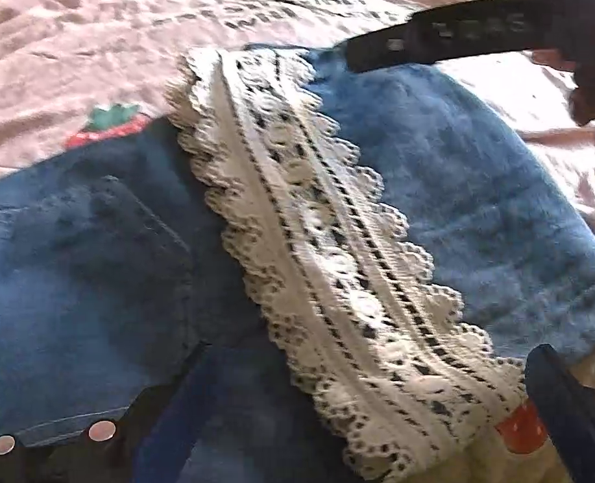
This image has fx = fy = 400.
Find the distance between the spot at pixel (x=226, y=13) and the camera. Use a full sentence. The distance between the camera and the spot at pixel (x=226, y=13) comes out to 296 millimetres.
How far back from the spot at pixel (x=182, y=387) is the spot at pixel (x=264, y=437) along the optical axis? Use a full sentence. The range offset of the spot at pixel (x=264, y=437) beyond the spot at pixel (x=182, y=387) is 23 millimetres.
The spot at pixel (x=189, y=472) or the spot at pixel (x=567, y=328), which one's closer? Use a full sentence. In the depth comparison of the spot at pixel (x=567, y=328) and the spot at pixel (x=189, y=472), the closer one is the spot at pixel (x=189, y=472).
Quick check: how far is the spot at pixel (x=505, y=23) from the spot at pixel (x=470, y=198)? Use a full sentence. In the real scene, the spot at pixel (x=505, y=23) and the spot at pixel (x=470, y=198) are separated by 89 millimetres, point to point.
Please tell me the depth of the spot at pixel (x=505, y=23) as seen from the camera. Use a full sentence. In camera coordinates, the spot at pixel (x=505, y=23) has a depth of 101 millimetres.
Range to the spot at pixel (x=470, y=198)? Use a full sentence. The distance between the camera and the spot at pixel (x=470, y=198) comes out to 172 millimetres.
